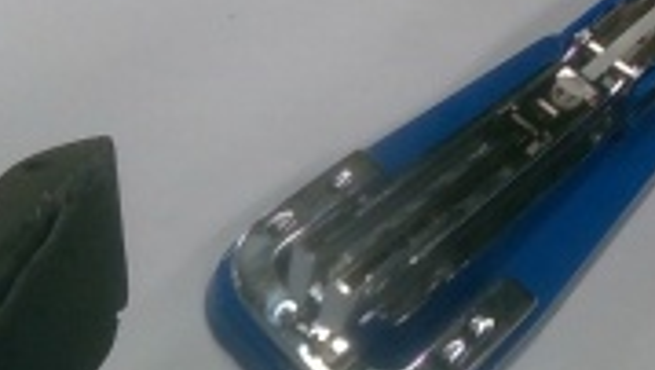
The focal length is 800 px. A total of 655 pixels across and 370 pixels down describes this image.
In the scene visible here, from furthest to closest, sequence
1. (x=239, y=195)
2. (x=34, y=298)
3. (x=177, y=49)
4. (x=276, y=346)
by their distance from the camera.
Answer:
(x=177, y=49), (x=239, y=195), (x=276, y=346), (x=34, y=298)

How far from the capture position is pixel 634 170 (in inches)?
7.93

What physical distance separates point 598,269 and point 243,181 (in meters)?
0.089

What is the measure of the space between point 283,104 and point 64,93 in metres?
0.057

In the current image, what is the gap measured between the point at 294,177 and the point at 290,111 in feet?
0.071

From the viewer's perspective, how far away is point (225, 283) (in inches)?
6.59

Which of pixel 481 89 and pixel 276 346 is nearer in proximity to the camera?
pixel 276 346

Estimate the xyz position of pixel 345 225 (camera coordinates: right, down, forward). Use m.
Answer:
(0.003, 0.007, 0.148)

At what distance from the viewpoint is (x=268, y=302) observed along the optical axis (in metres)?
0.159

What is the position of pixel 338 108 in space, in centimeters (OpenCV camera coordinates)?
(0.3, -2.1, 21.4)

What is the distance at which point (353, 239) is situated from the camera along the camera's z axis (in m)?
0.147

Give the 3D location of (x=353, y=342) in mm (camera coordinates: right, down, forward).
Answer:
(5, 30, 154)

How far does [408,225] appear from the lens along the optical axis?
154 mm

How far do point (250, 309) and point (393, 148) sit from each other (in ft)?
0.184

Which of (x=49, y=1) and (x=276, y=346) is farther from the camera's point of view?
(x=49, y=1)

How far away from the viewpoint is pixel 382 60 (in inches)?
8.92

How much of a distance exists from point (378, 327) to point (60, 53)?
0.119 metres

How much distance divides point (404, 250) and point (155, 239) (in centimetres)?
6.2

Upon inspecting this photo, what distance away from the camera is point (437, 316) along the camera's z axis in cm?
15.9

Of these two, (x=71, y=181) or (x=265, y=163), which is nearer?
(x=71, y=181)

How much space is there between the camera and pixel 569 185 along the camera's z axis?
0.613 feet

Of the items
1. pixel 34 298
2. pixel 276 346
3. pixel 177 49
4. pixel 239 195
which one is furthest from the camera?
pixel 177 49

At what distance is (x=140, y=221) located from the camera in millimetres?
185
